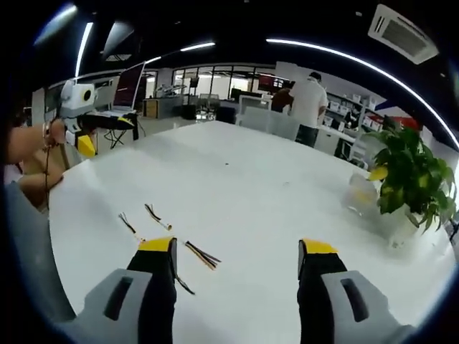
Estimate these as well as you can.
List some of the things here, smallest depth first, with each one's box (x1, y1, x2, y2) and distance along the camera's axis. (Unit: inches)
dark monitor screen: [113, 62, 144, 108], 20.7 in
office chair: [269, 110, 300, 140], 39.5 in
office chair: [235, 106, 270, 133], 42.9 in
office chair: [239, 95, 272, 115], 76.9 in
dark monitor screen: [258, 75, 290, 92], 105.4 in
dark monitor screen: [189, 77, 199, 88], 164.5 in
office chair: [215, 107, 236, 124], 173.7 in
dark monitor screen: [230, 88, 262, 102], 180.0 in
office chair: [207, 94, 220, 115], 189.4 in

